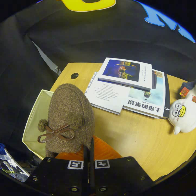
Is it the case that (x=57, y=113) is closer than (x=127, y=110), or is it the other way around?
(x=57, y=113)

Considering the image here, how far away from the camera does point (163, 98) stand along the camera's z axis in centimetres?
29.4

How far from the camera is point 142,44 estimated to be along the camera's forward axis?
1.196 ft

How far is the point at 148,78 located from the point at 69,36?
1.884 ft

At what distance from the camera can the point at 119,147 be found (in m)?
0.308

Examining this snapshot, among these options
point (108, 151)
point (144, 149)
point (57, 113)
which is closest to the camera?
point (108, 151)

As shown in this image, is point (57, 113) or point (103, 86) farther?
point (103, 86)

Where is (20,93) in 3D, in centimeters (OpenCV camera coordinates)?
(-71.0, -5.6, 60.2)

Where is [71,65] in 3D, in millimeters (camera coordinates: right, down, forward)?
(-212, -313, 668)

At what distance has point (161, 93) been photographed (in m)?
0.308

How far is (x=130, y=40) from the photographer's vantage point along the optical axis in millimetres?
374

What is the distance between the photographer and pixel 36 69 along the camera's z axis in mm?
681

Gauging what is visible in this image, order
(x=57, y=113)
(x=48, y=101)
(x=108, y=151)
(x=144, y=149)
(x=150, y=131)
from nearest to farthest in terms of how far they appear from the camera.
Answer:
(x=108, y=151), (x=57, y=113), (x=144, y=149), (x=150, y=131), (x=48, y=101)

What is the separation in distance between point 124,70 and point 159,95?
195mm

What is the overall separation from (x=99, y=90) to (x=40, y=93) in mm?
256

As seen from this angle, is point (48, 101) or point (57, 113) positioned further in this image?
point (48, 101)

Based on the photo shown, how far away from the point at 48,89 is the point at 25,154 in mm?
1077

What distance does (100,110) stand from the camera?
1.360 ft

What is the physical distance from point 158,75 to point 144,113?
0.748 ft

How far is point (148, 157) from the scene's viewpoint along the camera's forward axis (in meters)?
0.250

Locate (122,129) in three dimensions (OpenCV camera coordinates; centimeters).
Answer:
(10.8, 15.0, 35.1)

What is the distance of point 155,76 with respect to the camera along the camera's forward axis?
353 millimetres

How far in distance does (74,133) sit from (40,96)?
1.015ft
